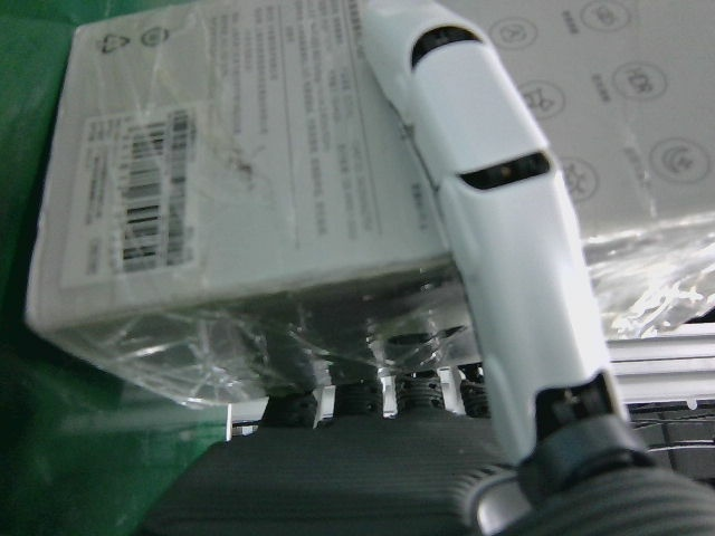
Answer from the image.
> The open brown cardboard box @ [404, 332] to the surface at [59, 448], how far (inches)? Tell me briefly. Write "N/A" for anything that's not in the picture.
N/A
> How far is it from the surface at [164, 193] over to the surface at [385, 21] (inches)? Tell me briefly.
Close to 2.0 in.
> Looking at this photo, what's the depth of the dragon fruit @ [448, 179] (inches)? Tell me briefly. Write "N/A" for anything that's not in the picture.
N/A
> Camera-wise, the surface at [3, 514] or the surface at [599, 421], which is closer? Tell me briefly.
The surface at [599, 421] is in front.
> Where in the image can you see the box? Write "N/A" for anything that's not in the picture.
[247, 168]
